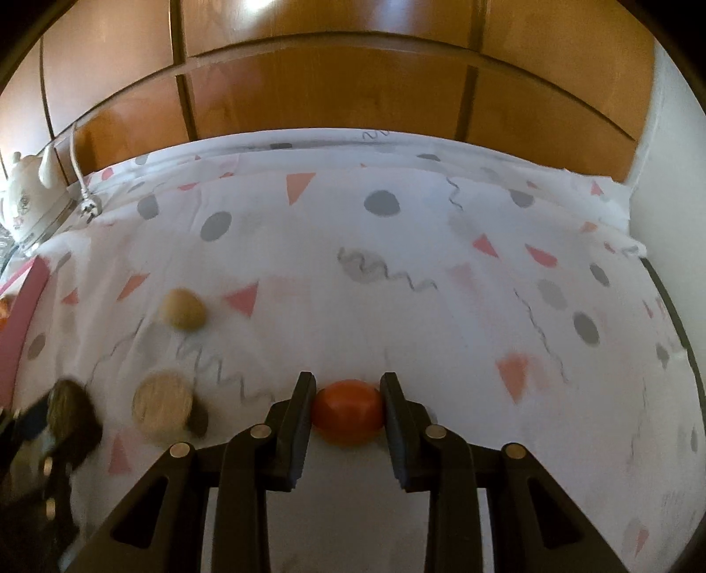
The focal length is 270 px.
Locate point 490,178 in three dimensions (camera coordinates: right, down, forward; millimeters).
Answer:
(172, -155, 266)

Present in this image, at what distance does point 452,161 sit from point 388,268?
214 mm

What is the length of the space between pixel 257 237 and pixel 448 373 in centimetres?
16.0

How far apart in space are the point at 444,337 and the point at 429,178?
0.143 m

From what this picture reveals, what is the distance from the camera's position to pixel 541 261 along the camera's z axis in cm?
18.9

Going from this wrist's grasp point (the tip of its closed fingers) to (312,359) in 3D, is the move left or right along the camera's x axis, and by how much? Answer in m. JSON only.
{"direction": "left", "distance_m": 0.019}

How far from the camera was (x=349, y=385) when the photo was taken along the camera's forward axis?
108mm

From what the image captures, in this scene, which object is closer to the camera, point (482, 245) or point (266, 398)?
point (266, 398)

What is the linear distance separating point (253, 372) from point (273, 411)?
1.63 inches

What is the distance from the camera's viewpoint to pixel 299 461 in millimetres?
78

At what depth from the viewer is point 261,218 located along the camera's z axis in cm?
20.5

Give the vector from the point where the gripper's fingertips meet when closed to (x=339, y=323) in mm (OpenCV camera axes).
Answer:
(-5, -27, 20)

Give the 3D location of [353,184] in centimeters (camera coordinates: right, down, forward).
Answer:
(0.5, -10.2, 21.0)

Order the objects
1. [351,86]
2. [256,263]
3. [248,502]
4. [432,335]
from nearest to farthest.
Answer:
[248,502] → [432,335] → [256,263] → [351,86]

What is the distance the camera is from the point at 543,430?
106 millimetres

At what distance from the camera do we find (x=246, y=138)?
29.4 cm

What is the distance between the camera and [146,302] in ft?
0.504

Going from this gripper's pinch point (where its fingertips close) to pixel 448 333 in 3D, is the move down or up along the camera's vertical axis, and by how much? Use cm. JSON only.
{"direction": "up", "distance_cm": 2.1}

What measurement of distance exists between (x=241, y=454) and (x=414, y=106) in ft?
1.261

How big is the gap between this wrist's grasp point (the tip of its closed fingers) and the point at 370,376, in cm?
1.1

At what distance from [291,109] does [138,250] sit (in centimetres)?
25.5

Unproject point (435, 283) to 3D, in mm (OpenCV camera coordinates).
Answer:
(57, -15, 168)

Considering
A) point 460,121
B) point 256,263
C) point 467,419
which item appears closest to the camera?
point 467,419

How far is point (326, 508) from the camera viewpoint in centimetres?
8.9

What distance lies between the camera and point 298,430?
8.4 centimetres

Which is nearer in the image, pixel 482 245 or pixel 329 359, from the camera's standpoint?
pixel 329 359
